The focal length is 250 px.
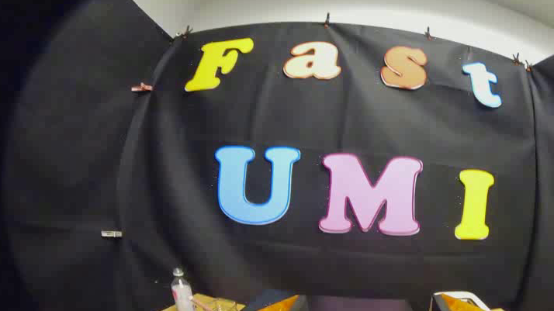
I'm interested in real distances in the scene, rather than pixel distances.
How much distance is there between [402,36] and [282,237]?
1.146m

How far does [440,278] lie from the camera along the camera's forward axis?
67.3 centimetres

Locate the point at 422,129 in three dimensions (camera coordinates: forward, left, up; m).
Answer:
(0.845, -0.535, 0.128)

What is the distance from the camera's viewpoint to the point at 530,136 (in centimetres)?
72.4

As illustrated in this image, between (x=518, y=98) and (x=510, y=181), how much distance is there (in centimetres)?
51.5

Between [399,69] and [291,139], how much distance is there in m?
0.570

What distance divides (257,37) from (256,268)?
3.762 feet

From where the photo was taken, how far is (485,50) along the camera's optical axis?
89.1 centimetres

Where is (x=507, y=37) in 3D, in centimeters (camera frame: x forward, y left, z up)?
(88.7, -120.0, 92.0)

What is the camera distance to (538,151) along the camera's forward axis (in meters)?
0.689

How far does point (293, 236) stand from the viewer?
0.842 m

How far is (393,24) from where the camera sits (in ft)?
3.421

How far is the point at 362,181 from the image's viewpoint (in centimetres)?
83.9

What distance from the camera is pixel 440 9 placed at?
1.024 m

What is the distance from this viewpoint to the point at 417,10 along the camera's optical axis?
1049 mm

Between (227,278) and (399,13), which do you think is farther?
(399,13)

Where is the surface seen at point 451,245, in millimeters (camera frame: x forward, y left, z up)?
(699, -615, -369)

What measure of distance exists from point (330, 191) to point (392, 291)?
476 mm

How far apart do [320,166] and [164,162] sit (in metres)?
0.651

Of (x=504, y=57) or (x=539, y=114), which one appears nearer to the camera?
(x=539, y=114)

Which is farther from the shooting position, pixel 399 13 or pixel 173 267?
pixel 399 13
